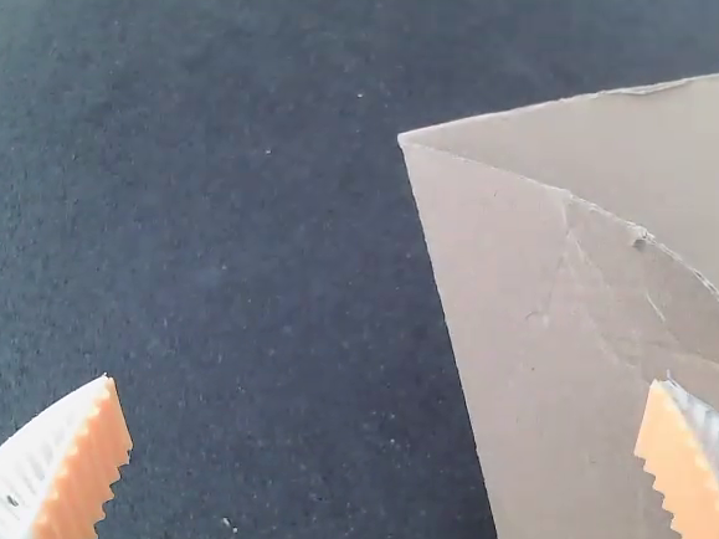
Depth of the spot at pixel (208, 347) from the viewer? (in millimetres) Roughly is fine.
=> roughly 285 mm
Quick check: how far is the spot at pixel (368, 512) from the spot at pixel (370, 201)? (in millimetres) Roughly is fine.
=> roughly 146 mm
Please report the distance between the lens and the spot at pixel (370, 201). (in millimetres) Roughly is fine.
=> roughly 328 mm
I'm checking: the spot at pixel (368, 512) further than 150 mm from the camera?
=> yes
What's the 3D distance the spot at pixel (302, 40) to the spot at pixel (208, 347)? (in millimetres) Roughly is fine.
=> roughly 189 mm
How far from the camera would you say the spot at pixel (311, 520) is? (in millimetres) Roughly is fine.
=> roughly 258 mm
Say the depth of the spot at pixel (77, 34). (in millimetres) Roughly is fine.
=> roughly 359 mm
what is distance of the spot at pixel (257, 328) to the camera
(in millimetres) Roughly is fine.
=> roughly 292 mm
